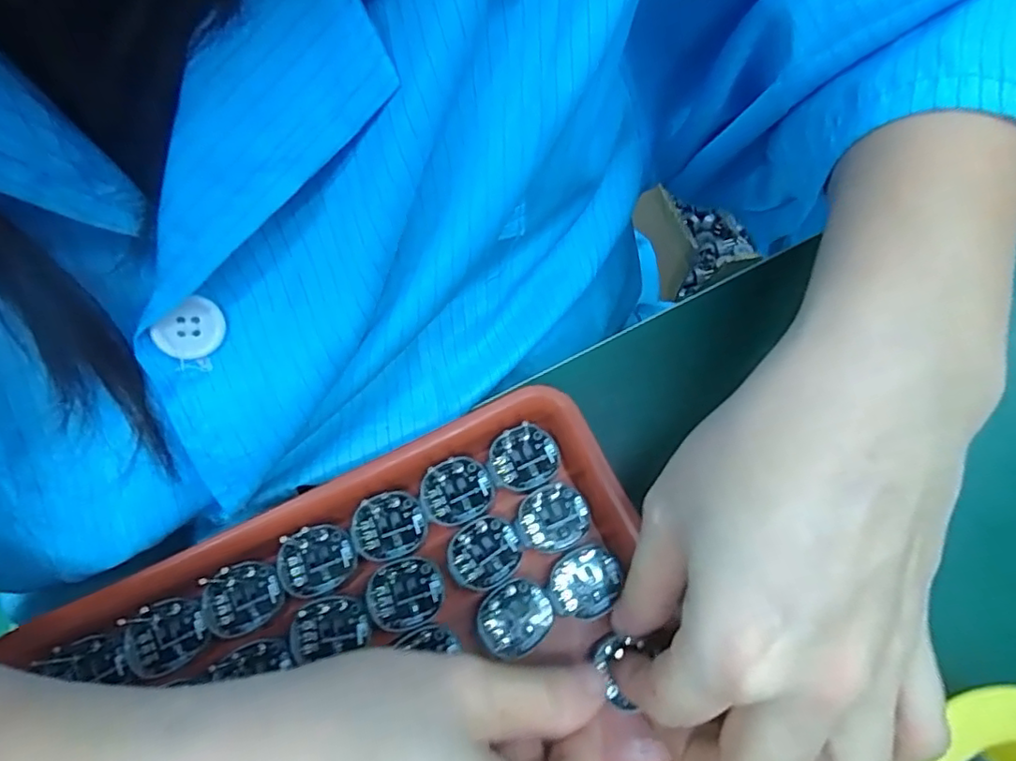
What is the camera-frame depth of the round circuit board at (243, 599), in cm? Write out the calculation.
Edge pixels: (201, 599), (284, 599)
Actual span across the line of sight ≈ 3.1 cm
Apparent span = 284 - 201 = 83 px
Focal length ≈ 580 px
Depth = focal length * actual span / apparent span = 580 * 3.1 / 83 = 21.7 cm
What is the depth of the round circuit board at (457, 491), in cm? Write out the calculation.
Edge pixels: (419, 491), (495, 491)
Actual span across the line of sight ≈ 3.0 cm
Apparent span = 495 - 419 = 76 px
Depth = focal length * actual span / apparent span = 580 * 3.0 / 76 = 22.9 cm
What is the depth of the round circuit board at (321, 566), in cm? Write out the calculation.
Edge pixels: (276, 563), (357, 563)
Actual span across the line of sight ≈ 3.1 cm
Apparent span = 357 - 276 = 81 px
Depth = focal length * actual span / apparent span = 580 * 3.1 / 81 = 22.2 cm
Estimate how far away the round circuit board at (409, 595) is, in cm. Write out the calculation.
Edge pixels: (364, 595), (445, 595)
Actual span across the line of sight ≈ 3.0 cm
Apparent span = 445 - 364 = 81 px
Depth = focal length * actual span / apparent span = 580 * 3.0 / 81 = 21.5 cm
